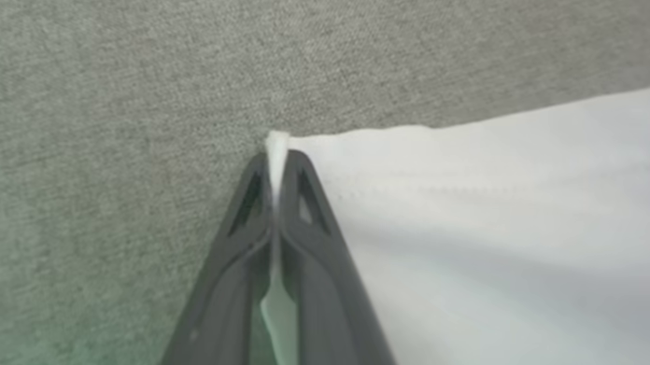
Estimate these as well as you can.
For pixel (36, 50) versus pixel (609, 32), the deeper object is pixel (609, 32).
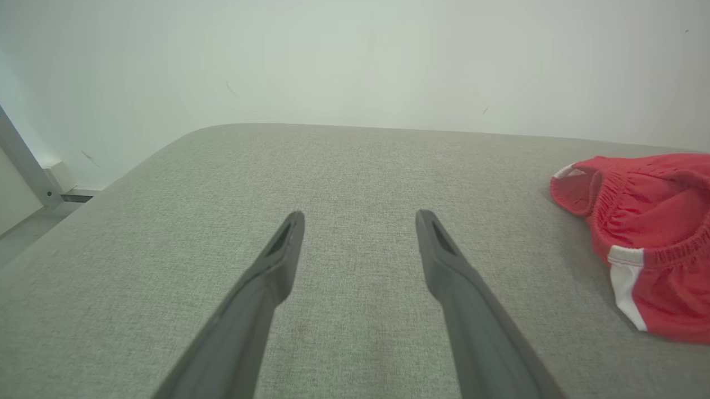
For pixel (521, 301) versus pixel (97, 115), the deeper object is pixel (97, 115).
